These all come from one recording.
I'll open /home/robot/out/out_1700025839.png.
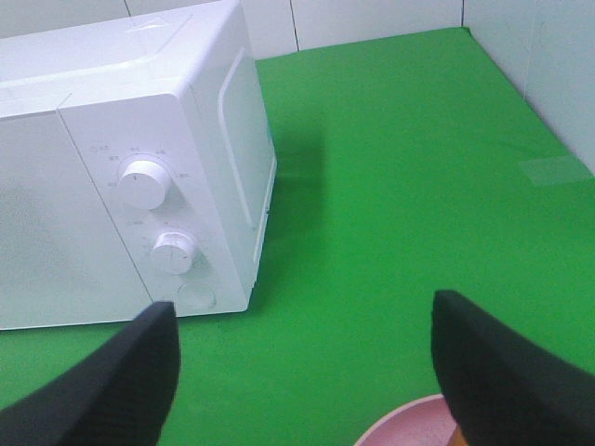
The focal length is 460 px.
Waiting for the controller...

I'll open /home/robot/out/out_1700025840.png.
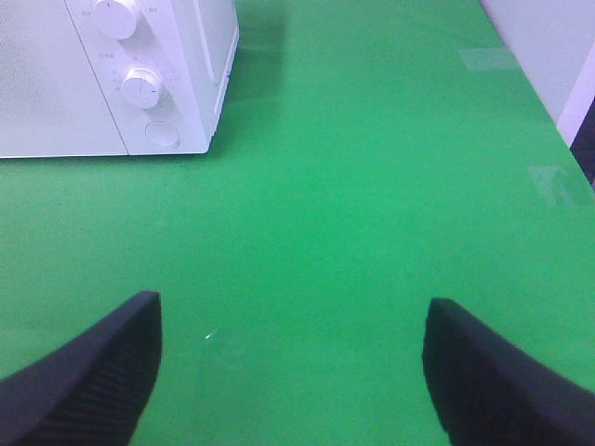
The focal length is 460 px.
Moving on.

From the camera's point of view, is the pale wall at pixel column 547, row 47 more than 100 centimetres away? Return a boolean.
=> false
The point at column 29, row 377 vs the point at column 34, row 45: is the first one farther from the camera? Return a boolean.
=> false
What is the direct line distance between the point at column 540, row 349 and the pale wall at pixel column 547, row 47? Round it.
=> 38 centimetres
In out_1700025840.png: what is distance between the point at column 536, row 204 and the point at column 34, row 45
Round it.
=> 49 centimetres
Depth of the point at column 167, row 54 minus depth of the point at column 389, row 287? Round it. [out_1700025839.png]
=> -7 centimetres
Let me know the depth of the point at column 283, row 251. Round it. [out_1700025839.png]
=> 53 centimetres
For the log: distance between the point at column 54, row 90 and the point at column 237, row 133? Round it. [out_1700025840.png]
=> 20 centimetres
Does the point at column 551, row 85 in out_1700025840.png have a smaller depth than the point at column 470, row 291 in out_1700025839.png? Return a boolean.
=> false
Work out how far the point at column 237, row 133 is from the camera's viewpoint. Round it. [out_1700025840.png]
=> 56 centimetres
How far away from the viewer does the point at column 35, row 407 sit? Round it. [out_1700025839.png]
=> 6 centimetres
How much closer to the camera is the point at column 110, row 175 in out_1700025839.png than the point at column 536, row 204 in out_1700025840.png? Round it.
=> 9 centimetres
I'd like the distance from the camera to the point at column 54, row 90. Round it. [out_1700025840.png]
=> 46 centimetres
